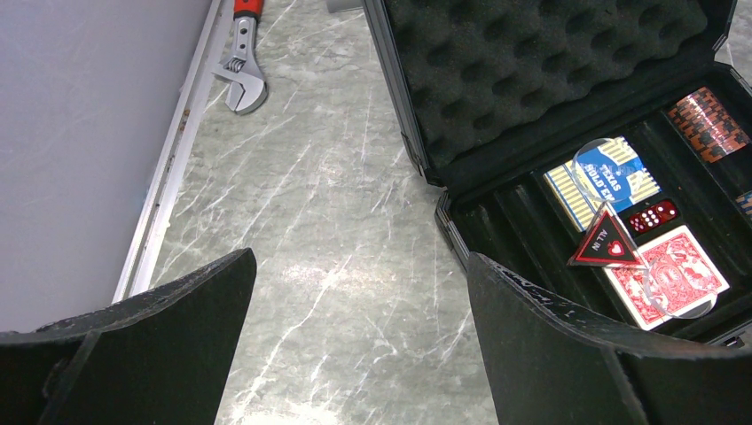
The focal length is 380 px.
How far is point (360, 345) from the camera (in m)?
0.368
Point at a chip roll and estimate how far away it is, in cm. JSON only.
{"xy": [709, 119], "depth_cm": 36.1}
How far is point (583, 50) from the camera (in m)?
0.332
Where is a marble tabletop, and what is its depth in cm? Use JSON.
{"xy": [310, 221], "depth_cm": 40.0}
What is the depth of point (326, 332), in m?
0.373
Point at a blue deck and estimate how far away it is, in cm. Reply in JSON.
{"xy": [612, 177], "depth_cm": 36.3}
